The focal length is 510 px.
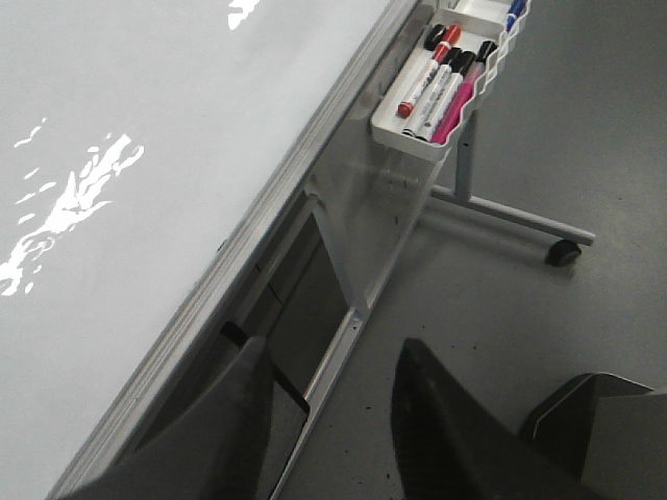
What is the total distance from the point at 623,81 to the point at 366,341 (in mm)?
1014

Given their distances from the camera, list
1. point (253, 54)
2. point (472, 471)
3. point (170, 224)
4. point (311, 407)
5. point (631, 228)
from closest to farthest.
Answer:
point (472, 471) → point (170, 224) → point (253, 54) → point (311, 407) → point (631, 228)

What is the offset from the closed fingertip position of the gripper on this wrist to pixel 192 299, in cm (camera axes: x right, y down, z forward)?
(-8.1, 0.7, 18.0)

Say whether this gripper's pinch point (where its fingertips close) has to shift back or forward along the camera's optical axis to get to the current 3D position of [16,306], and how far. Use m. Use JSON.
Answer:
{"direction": "forward", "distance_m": 0.130}

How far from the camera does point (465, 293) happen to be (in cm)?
117.0

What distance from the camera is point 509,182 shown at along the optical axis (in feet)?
4.293

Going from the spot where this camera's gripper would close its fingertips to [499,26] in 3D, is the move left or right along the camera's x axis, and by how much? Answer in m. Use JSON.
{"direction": "right", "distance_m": 0.193}

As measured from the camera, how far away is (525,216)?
1.178 meters

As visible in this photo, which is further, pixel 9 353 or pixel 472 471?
pixel 9 353

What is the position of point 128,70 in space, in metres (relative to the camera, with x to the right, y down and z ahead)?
(-0.113, -0.087, 0.283)

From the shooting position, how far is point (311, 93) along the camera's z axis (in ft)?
1.176

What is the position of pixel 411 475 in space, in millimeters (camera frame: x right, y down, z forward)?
(15, 50, 104)

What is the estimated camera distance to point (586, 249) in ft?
3.891

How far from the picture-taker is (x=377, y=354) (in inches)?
44.17

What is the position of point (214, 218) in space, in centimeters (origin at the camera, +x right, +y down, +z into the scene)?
(-7.2, -0.7, 30.9)

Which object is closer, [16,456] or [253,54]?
[16,456]

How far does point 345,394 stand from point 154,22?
927mm

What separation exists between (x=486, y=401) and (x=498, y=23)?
740mm

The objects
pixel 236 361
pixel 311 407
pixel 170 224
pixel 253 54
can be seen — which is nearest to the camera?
pixel 236 361

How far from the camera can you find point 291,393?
56.9 cm

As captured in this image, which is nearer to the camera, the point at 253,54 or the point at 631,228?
the point at 253,54

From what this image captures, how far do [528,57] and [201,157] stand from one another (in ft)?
4.778

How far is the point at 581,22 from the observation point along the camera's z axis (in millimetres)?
1566

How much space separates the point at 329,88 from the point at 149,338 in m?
0.207

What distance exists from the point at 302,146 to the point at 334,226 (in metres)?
0.177

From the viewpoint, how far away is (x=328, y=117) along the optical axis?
0.363 metres

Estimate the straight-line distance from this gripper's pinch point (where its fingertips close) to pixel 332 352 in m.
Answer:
0.588
